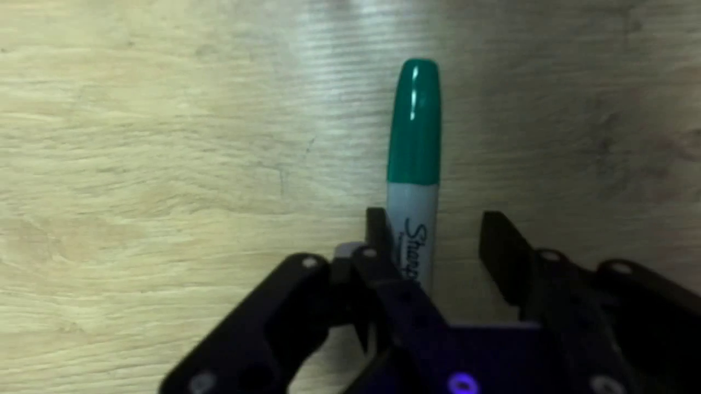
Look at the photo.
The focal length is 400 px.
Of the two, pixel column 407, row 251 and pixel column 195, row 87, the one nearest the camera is pixel column 407, row 251.
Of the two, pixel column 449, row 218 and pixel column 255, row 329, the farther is pixel column 449, row 218.
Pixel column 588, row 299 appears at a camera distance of 9.6 cm.
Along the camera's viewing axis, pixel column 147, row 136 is 19.7 cm out.
